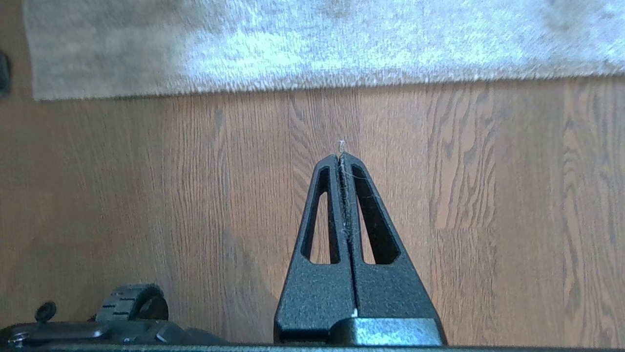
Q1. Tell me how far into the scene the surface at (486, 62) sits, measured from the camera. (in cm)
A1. 56.5

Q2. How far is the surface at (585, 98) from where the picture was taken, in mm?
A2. 573

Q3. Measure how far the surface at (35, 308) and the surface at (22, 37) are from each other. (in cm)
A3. 51.6

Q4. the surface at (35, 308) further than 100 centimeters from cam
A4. No

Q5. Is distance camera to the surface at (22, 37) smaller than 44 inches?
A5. Yes

